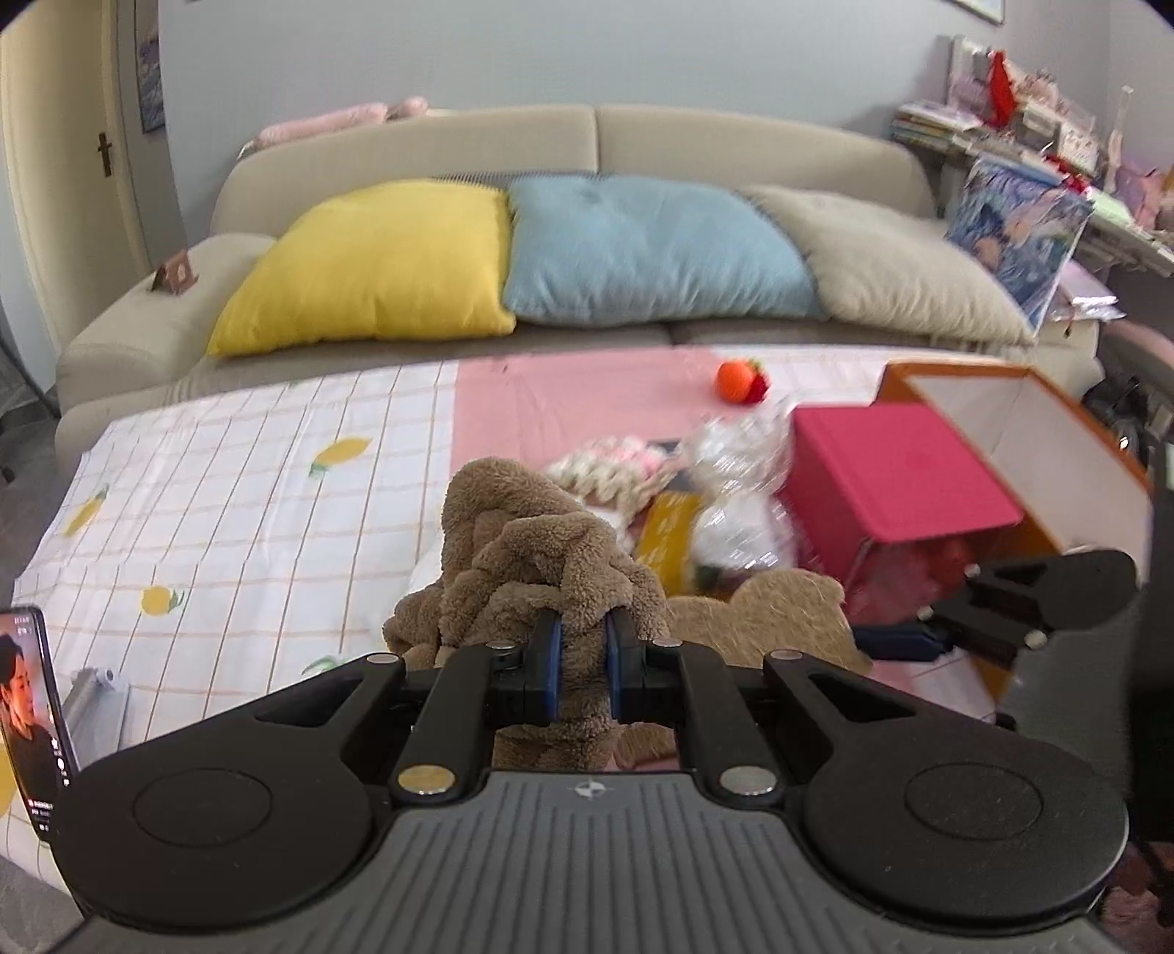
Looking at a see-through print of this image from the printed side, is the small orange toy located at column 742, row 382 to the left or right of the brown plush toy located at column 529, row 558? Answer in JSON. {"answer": "right"}
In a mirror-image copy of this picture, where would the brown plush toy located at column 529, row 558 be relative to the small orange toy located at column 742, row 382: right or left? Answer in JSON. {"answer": "right"}
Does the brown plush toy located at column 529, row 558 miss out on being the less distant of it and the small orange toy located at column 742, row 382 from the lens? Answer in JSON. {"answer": "no"}
